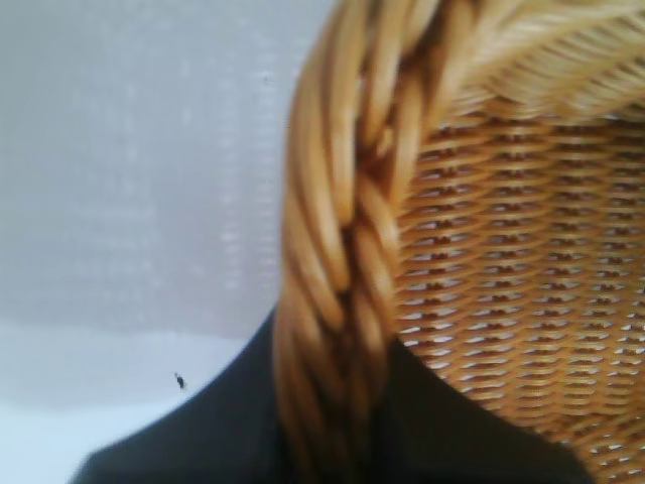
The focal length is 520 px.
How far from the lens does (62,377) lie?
0.20 m

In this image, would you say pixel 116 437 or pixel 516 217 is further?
pixel 116 437

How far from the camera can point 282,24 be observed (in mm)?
178

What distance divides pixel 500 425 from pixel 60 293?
0.17 meters

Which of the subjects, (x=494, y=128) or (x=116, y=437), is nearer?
(x=494, y=128)

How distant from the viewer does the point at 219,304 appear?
0.679 feet

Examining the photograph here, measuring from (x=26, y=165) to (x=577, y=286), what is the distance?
19.2cm

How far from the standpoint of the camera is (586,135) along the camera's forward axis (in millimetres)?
168

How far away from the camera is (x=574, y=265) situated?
187 millimetres

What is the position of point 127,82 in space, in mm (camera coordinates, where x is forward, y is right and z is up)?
(172, -63, 47)

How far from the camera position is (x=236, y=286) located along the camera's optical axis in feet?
0.68

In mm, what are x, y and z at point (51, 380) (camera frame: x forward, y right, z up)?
(197, -99, -56)

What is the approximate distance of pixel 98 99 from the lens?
0.17m

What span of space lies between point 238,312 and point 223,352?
0.02 meters

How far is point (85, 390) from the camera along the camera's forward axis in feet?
0.66

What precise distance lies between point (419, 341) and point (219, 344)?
0.268 ft

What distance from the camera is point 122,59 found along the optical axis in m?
0.17

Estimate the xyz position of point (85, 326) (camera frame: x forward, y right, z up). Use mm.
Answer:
(194, -86, -36)

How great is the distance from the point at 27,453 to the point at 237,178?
0.433 ft

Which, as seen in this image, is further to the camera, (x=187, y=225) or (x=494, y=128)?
(x=187, y=225)
